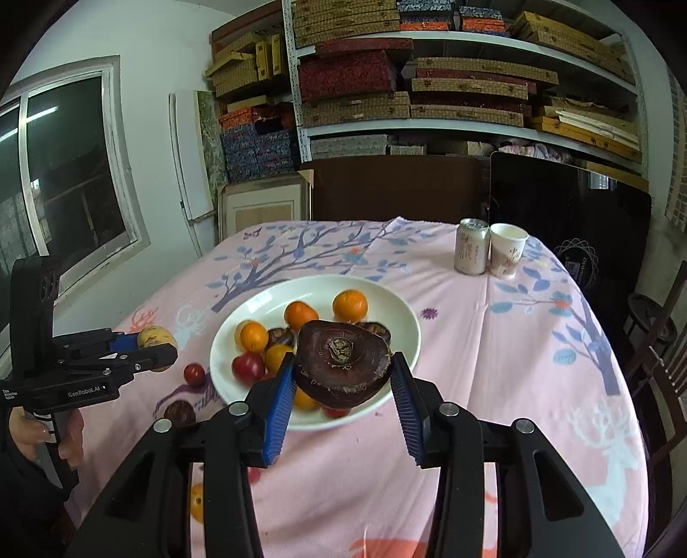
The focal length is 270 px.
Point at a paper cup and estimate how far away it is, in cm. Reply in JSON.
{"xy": [509, 239], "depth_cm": 37.2}
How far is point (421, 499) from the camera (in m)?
0.162
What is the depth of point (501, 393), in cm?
23.2
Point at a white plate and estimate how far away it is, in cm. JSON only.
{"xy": [387, 308], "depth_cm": 35.3}
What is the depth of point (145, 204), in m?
1.056
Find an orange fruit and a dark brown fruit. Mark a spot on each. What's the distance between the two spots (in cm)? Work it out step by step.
Orange fruit: at (349, 307), depth ≈ 34.0 cm
Dark brown fruit: at (342, 361), depth ≈ 11.6 cm
Difference in the image plane ≈ 1.4 cm
Depth difference = 34.0 − 11.6 = 22.4 cm
Straight-line distance = √(difference in the image plane² + depth difference²) = √(1.4² + 22.4²) = 22.4 cm
